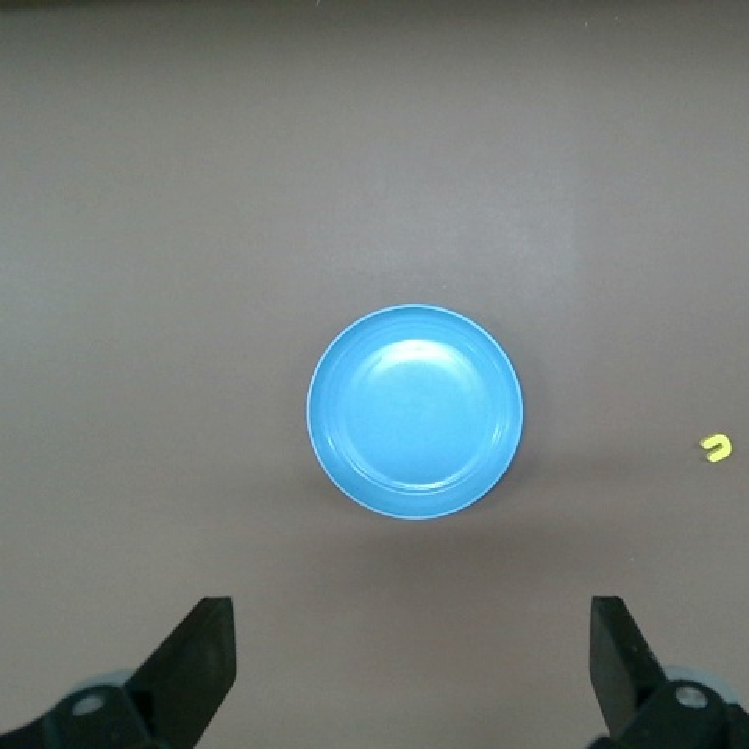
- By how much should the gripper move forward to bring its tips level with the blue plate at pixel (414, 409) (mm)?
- 409 millimetres
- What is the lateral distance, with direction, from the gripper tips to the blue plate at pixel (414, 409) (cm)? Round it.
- 3 centimetres to the left
